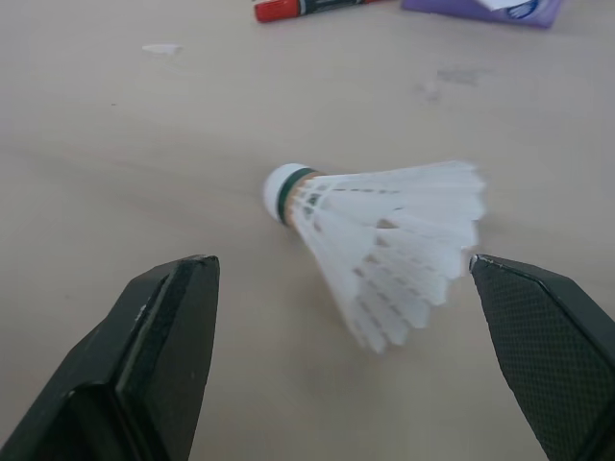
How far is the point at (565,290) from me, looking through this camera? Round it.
7 centimetres
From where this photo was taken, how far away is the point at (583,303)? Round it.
7 centimetres
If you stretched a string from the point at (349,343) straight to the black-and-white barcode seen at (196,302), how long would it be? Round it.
no black-and-white barcode in this image
